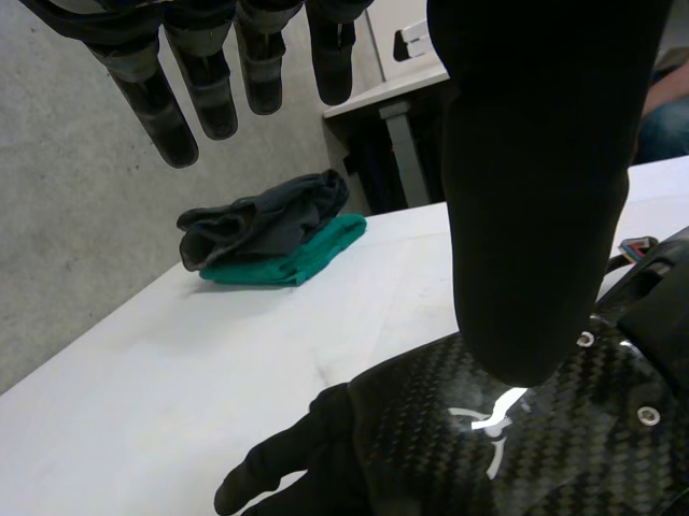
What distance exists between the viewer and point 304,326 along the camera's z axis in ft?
1.543

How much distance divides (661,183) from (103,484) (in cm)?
66.3

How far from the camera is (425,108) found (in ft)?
5.417

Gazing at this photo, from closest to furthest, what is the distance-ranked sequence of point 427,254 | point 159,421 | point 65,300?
point 159,421, point 427,254, point 65,300

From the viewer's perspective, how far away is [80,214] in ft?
2.363

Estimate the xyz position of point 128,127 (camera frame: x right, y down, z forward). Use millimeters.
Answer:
(-433, -269, 838)

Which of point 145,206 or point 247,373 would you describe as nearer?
point 247,373

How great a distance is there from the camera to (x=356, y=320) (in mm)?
445

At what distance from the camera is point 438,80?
153.5cm

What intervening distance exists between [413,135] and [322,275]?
1251 millimetres

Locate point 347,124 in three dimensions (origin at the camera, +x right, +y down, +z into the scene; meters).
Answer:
(0.007, -0.610, 1.869)

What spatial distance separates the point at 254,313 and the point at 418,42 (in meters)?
1.642

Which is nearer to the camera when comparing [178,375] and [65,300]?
[178,375]

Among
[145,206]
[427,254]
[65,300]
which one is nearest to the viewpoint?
[427,254]

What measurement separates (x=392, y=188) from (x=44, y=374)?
154.3cm

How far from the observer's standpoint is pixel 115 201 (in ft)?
2.581

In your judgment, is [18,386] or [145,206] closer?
[18,386]

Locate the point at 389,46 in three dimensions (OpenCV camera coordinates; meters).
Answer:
(0.236, -1.168, 2.279)

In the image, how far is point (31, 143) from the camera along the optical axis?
0.665m

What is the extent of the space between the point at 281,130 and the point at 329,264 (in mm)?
917

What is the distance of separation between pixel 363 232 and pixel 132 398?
1.279ft

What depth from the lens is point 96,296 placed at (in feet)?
2.388

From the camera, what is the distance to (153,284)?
2.671 feet
